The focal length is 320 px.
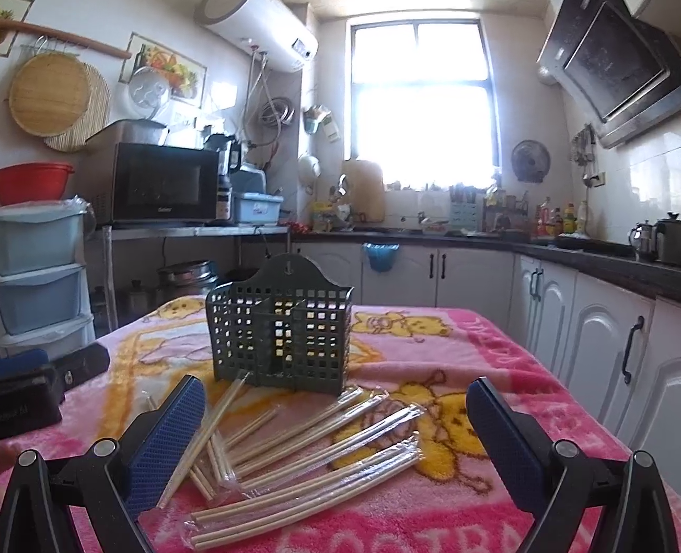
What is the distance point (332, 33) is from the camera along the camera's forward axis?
220.2cm

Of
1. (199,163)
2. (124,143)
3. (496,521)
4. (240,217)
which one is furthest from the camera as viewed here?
(240,217)

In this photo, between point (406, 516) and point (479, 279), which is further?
point (479, 279)

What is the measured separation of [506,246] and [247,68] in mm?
1976

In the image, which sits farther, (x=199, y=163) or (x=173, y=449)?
(x=199, y=163)

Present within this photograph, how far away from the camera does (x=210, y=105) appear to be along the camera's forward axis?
5.184 ft

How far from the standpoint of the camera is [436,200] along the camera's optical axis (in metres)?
2.108

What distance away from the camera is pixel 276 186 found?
6.950 ft

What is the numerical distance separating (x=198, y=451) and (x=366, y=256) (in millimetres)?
1552

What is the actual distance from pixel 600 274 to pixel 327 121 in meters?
2.163

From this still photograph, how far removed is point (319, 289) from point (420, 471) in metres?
0.262

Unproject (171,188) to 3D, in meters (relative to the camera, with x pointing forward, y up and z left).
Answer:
(0.937, 0.301, 0.562)

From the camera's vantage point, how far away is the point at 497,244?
1500 mm

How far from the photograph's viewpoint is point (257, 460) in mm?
235

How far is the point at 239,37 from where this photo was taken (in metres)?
1.430

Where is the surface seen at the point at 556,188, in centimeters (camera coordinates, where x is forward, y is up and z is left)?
(176.7, 61.5, -147.0)

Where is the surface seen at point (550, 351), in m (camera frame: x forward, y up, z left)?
(0.870, -0.236, -0.692)

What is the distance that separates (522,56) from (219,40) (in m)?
2.163

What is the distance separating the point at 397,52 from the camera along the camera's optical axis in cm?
216.6

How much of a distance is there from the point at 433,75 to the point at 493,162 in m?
0.855

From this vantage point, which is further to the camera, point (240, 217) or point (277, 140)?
point (277, 140)

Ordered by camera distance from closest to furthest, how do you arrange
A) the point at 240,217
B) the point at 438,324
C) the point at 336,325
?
the point at 336,325 → the point at 438,324 → the point at 240,217

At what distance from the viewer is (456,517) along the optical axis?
168 mm
